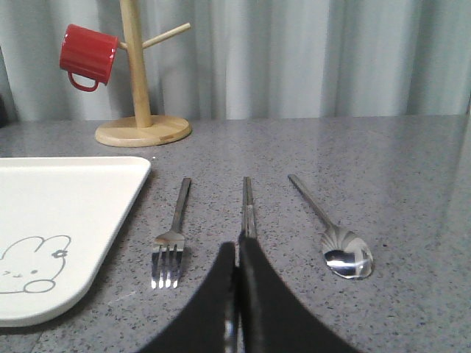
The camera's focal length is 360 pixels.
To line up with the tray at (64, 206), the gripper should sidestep left.
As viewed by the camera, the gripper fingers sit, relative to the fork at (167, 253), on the right.
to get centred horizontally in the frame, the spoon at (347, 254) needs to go left.
